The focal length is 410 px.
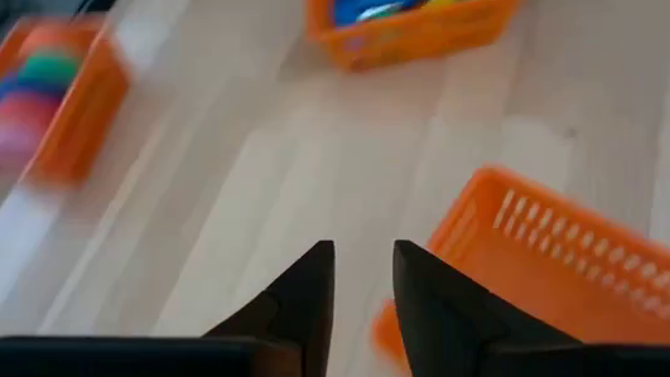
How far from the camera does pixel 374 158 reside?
0.302 m

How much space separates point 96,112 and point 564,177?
37.3cm

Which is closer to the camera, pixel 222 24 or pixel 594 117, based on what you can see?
pixel 594 117

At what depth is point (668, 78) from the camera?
0.917 ft

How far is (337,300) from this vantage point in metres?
0.266

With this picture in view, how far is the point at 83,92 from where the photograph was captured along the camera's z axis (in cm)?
33.4

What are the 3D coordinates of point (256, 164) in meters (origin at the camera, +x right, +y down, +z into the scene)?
(-0.062, -0.019, 0.321)

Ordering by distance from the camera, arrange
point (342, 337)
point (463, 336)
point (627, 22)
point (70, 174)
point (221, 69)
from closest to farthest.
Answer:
1. point (463, 336)
2. point (342, 337)
3. point (627, 22)
4. point (70, 174)
5. point (221, 69)

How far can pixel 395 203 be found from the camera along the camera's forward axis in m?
0.285

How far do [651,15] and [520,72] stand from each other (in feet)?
0.336

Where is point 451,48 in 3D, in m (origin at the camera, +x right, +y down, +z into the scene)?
(0.090, -0.109, 0.319)

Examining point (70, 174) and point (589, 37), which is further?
point (70, 174)

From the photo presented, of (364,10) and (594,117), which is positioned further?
(364,10)

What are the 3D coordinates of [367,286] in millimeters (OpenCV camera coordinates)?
(21, 64, 266)

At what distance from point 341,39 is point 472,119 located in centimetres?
11.1

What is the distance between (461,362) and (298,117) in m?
0.284

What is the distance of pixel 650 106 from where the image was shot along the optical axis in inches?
10.81

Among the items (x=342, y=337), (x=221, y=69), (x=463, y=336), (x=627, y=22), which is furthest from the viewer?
(x=221, y=69)

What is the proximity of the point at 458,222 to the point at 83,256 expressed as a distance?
288 millimetres

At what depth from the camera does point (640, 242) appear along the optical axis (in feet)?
0.630

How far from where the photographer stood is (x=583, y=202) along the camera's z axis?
259mm

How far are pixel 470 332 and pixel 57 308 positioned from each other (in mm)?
345

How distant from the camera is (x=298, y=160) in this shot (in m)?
0.315
